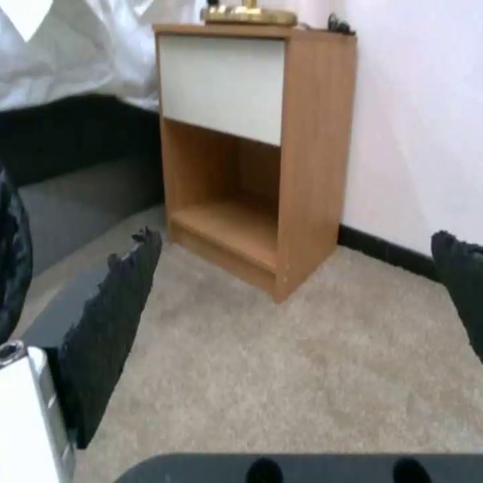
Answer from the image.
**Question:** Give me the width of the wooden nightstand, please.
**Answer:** 0.499 m

